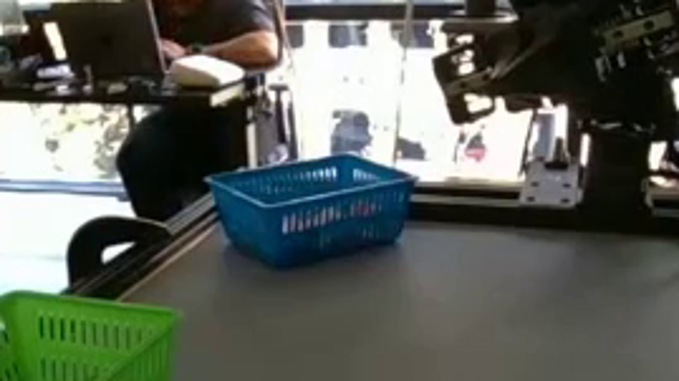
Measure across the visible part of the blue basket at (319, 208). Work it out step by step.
Physical size ~ 16.1 cm
Edges: (222, 225), (409, 195)
Apparent size = sqrt((409 - 222)**2 + (225 - 195)**2) = 189 px
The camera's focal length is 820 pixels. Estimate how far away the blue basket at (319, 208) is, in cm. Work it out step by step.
Distance from the camera = focal length * physical size / apparent size = 820 * 16.1 / 189 = 69.9 cm
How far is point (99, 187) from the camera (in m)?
3.801
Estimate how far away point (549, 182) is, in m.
0.795
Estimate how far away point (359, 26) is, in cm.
323.7
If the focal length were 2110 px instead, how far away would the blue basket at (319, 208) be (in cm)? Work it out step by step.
Distance from the camera = focal length * physical size / apparent size = 2110 * 16.1 / 189 = 179.7 cm
